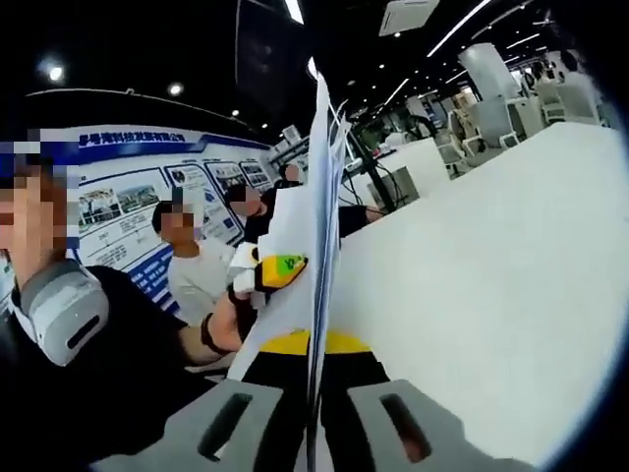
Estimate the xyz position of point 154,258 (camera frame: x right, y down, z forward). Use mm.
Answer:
(-1249, 146, 1261)

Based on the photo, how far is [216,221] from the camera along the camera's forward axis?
221.9cm

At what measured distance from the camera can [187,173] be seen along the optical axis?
2029 mm

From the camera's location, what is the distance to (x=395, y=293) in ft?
0.782

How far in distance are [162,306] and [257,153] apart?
4.068 meters

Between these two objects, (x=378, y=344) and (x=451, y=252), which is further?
(x=451, y=252)

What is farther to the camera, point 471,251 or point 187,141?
point 187,141

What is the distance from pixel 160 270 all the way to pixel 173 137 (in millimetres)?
1795

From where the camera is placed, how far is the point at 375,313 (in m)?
0.228

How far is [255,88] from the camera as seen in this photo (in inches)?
29.42

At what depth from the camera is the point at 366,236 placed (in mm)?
453

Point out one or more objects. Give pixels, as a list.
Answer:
- white shirt (200, 280)
- broad white table (512, 265)

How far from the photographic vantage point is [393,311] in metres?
0.214

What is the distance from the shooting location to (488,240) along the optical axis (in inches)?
7.83

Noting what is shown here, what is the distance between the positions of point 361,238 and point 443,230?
0.199 m

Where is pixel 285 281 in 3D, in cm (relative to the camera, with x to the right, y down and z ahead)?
(-2.7, 3.9, 18.8)

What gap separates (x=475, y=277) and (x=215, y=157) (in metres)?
3.342

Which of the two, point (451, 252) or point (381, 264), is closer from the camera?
point (451, 252)
